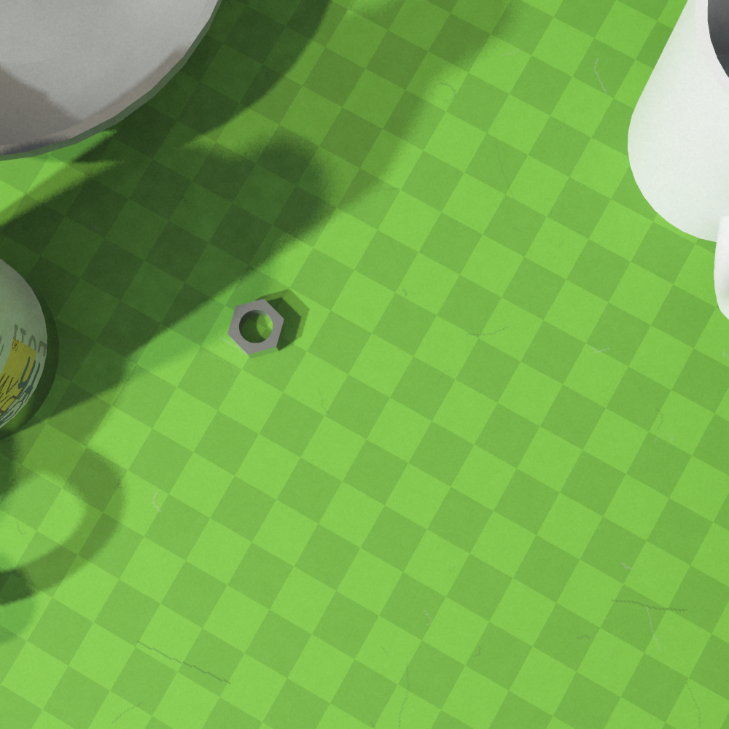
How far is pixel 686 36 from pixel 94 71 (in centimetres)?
19.7

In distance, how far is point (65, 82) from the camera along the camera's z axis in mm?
439

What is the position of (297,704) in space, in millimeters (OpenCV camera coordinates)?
(-21, 105, 412)

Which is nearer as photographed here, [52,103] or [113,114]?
[113,114]

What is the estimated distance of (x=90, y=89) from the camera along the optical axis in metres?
0.434

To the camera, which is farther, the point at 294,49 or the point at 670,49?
the point at 294,49

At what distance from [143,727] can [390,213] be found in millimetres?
180

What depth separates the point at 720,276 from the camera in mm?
397

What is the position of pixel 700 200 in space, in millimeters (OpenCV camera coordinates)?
(100, -49, 398)

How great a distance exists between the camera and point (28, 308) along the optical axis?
39.8 cm

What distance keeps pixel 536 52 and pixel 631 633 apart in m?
0.190

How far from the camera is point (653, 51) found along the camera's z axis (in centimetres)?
44.1

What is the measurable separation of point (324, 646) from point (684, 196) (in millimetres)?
176

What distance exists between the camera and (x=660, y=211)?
0.430 m

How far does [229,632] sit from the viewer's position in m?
0.416

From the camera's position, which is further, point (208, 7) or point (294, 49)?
point (294, 49)

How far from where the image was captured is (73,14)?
444 mm

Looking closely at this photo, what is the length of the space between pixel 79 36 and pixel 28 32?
1.7 cm

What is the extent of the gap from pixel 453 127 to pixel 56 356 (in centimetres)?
14.9

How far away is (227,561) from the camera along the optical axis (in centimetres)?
41.9

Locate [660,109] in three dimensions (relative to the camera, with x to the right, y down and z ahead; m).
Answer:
(0.085, -0.073, 0.383)

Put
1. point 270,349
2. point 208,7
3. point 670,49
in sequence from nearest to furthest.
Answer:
point 670,49, point 208,7, point 270,349

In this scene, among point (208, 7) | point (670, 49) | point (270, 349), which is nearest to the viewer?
point (670, 49)
